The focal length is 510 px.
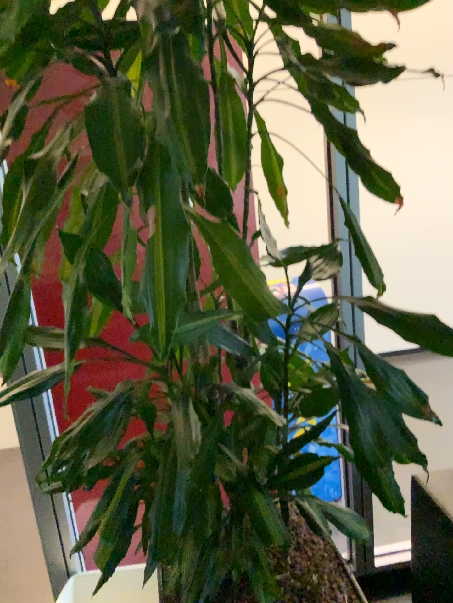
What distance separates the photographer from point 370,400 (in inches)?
29.2

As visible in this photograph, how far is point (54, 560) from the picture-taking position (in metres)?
1.87

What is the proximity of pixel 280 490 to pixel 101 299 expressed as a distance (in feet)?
1.71

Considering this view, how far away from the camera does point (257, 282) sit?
68cm

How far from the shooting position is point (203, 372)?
0.89 meters

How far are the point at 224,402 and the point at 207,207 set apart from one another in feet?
1.22

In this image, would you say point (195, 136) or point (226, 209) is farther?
point (226, 209)

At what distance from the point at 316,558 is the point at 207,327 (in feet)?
1.87

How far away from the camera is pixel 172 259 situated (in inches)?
19.6

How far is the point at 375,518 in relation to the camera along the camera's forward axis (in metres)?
1.99

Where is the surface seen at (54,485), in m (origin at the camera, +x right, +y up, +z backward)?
(-0.26, -0.29, -0.77)

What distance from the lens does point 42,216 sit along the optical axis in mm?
673

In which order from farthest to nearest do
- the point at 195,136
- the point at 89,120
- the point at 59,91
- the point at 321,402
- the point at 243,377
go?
the point at 59,91 > the point at 243,377 > the point at 321,402 > the point at 89,120 > the point at 195,136

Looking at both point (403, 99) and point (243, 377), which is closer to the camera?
point (243, 377)

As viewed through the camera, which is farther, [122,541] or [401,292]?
[401,292]

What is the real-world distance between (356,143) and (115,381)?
31.4 inches

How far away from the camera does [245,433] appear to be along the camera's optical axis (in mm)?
979

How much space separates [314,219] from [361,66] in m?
3.33

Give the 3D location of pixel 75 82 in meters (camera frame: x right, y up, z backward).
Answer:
(-0.45, 0.64, -1.53)

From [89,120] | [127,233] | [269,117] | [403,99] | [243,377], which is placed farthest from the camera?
[403,99]

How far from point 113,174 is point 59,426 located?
119 centimetres

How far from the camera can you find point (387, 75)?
648 millimetres

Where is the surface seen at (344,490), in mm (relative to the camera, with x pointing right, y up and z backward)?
(406, -667, -1723)
